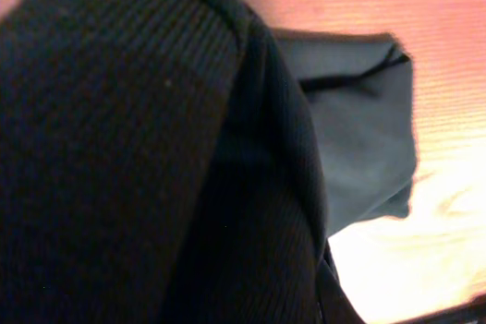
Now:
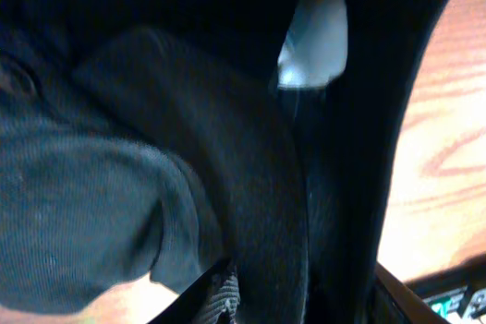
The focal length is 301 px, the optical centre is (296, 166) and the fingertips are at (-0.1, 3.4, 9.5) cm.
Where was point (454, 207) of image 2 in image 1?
[461, 244]
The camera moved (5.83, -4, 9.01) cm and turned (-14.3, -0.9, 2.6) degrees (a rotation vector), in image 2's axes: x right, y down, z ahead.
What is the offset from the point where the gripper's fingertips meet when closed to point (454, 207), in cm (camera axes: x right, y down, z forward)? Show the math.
Same point in image 1: (461, 244)
Lens distortion: small
Corrected for the turn = (461, 244) rotated by (14.3, 0.9, -2.6) degrees = (464, 160)
Shift in y = 160 − 207 = -47 px
Pixels from centre = 160 − 166 = -6 px
Depth = (focal length × move down − pixels from centre × move ahead) / shift = (301 × (-4) − (-6) × 9.01) / (-47) = (-1204 − (-54.06)) / (-47) = -1149.94 / (-47) = 24.5 cm
Right of the camera = (x − centre x) × depth / focal length = (454 − 296) × 24.5 / 301 = 12.9 cm
Down from the camera = (y − centre y) × depth / focal length = (207 − 166) × 24.5 / 301 = 3.3 cm
From the fingertips = (right, down, depth) − fingertips = (12.9, 3.3, 24.5) − (-0.1, 3.4, 9.5) = (13.0, -0.1, 15.0) cm
Between the fingers? no
